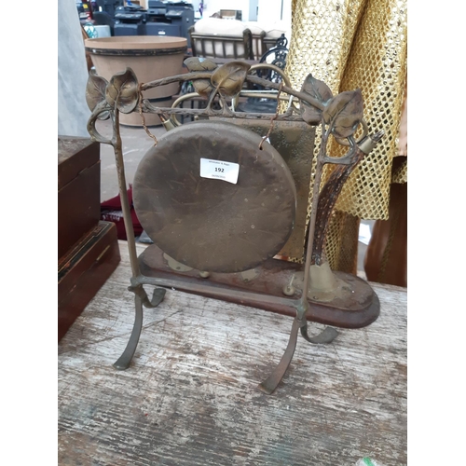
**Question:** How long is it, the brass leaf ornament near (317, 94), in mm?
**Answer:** 45 mm

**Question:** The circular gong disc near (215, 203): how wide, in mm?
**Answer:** 182 mm

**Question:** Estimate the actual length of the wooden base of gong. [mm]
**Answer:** 329 mm

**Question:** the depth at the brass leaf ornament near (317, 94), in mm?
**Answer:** 624 mm

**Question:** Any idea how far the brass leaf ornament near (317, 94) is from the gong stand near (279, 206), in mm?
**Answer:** 122 mm

